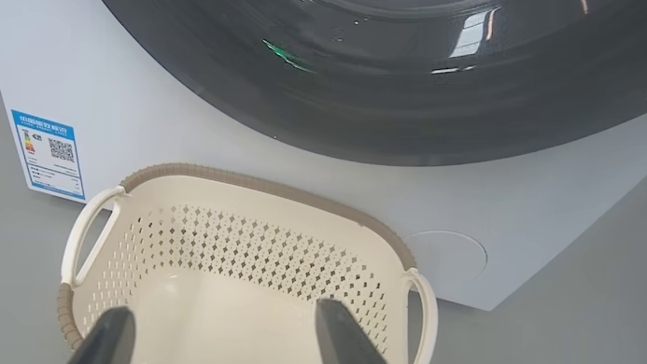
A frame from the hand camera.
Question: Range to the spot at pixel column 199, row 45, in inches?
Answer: 12.5 inches

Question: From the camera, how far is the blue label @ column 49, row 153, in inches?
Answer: 17.2 inches

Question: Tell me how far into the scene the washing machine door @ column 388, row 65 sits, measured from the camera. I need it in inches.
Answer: 12.7 inches

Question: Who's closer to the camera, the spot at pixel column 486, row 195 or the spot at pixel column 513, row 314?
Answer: the spot at pixel column 486, row 195

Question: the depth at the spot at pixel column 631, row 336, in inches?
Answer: 24.2 inches

